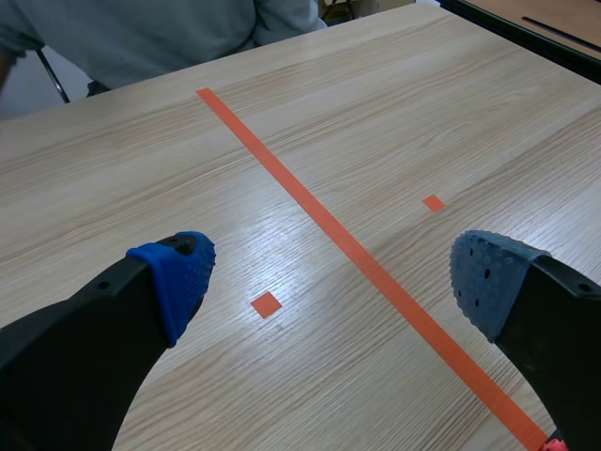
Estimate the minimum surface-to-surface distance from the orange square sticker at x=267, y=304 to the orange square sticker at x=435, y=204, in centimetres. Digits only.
20

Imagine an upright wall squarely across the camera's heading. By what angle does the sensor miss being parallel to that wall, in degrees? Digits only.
53

